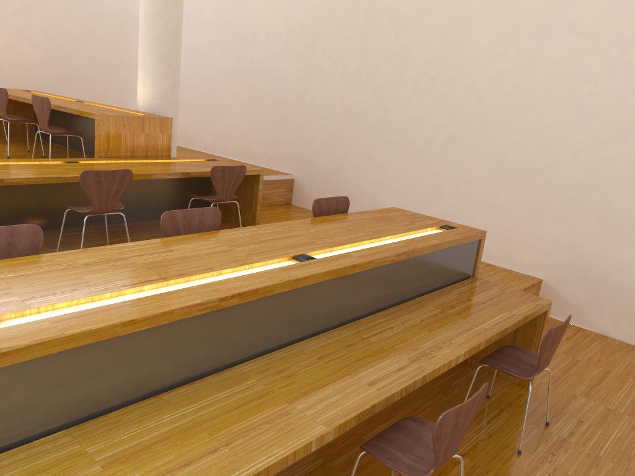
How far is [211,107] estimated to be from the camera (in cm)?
769

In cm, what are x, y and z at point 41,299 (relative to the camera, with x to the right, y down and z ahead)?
(-92, 20, 184)

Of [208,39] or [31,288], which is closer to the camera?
[31,288]

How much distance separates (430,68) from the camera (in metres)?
5.39

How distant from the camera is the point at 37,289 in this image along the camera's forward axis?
6.28ft

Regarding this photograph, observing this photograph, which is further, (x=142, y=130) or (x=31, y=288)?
(x=142, y=130)

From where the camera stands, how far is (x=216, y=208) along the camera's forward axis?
10.1ft

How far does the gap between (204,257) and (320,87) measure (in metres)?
4.31

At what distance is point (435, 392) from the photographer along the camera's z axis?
3365 mm

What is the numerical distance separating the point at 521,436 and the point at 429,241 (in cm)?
115

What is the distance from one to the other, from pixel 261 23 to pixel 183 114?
201 centimetres

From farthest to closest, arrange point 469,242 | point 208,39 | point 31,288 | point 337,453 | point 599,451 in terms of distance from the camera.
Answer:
point 208,39
point 469,242
point 599,451
point 337,453
point 31,288

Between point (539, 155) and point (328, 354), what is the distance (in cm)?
331

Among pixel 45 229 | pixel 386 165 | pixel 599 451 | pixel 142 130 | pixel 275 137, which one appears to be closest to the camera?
pixel 599 451

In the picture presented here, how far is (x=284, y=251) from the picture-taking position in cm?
270

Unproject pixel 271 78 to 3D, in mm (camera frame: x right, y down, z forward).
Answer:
(-575, -1988, 6846)

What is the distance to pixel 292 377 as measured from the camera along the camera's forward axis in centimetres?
214

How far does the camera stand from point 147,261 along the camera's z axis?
2.33 metres

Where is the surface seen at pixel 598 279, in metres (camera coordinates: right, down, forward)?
(2.35, 0.34, 4.59)

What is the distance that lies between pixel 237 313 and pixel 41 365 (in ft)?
2.43

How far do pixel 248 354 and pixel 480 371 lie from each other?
6.73 feet

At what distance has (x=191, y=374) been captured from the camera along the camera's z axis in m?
2.04
